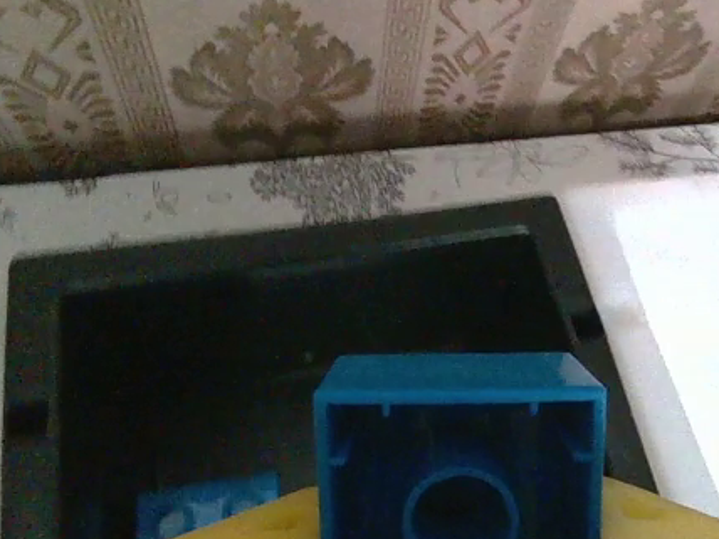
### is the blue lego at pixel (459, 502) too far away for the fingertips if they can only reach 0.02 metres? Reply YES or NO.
NO

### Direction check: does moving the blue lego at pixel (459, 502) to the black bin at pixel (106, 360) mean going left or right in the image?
left

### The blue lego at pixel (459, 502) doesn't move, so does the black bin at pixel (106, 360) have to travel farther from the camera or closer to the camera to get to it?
closer

